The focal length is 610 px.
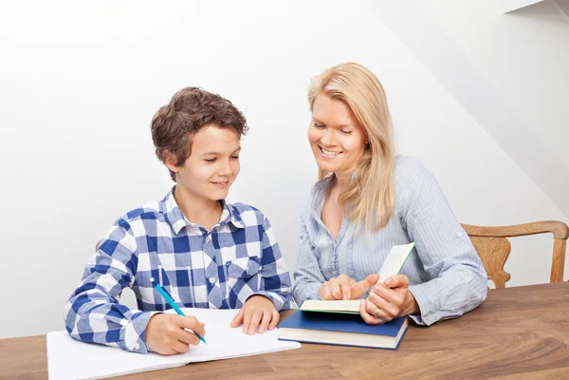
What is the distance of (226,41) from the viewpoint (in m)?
2.34

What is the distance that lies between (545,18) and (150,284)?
6.52ft

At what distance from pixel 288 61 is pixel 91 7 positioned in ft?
2.50

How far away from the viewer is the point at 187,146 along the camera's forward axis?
154 centimetres

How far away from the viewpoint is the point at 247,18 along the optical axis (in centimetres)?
236

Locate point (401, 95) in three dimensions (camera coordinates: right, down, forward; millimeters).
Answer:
(494, -398, 2580)

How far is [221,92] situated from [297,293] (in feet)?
3.36

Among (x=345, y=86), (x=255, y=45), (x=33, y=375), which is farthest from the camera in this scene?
(x=255, y=45)

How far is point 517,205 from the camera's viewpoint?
9.14 feet

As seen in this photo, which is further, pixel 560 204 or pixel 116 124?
pixel 560 204

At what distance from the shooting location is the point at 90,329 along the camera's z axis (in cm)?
122

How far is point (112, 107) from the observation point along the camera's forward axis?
2.21 metres

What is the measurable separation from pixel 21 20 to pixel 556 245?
191cm

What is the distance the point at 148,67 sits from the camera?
2.25 meters

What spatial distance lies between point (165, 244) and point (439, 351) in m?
0.72

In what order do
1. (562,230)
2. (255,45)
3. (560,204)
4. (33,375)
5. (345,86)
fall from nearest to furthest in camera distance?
(33,375), (345,86), (562,230), (255,45), (560,204)

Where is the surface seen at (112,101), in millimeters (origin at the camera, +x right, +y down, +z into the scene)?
(-623, -321, 2213)

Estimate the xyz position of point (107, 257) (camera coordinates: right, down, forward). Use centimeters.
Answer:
(-41, 16, 142)

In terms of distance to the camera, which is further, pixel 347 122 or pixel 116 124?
pixel 116 124

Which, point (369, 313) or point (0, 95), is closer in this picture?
point (369, 313)

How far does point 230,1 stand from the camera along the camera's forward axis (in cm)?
233

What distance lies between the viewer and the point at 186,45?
229 cm

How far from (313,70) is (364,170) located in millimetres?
957
